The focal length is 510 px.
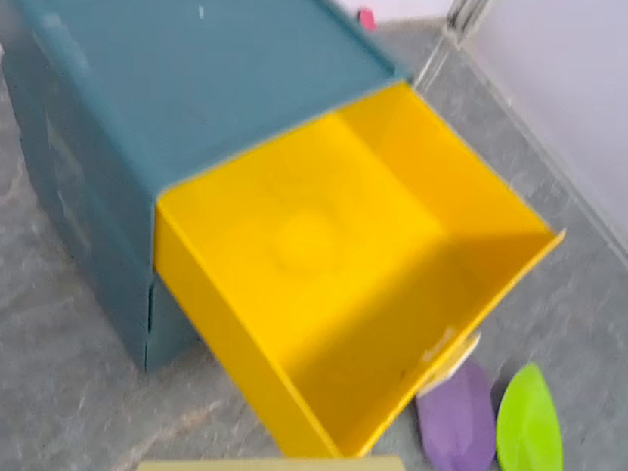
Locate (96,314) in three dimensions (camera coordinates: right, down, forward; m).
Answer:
(-0.184, 0.062, 0.410)

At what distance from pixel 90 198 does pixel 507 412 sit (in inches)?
15.03

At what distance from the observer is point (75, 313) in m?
0.405

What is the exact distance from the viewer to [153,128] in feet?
0.790

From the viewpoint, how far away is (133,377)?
0.393 meters

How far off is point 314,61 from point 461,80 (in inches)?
19.47

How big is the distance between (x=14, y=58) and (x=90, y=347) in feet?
0.692

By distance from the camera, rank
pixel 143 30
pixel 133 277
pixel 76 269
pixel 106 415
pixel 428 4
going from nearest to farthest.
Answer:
pixel 143 30
pixel 133 277
pixel 106 415
pixel 76 269
pixel 428 4

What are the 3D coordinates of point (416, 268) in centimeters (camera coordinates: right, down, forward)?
(6.1, 1.9, 32.4)

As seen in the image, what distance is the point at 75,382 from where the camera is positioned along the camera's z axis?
1.239 ft

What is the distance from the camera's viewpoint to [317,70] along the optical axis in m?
0.301

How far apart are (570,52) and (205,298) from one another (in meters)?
0.683

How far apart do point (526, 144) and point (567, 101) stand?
102 mm

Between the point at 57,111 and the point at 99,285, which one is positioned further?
the point at 99,285

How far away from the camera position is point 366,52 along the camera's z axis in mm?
325

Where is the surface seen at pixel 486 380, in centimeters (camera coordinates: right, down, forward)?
(14.7, 11.9, 46.6)

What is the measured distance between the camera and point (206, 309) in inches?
9.31

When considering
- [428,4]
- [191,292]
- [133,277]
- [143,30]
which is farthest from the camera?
[428,4]

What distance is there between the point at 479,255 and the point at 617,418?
0.973ft

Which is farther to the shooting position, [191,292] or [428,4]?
[428,4]

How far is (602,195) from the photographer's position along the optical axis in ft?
2.397

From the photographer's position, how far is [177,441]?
379 millimetres
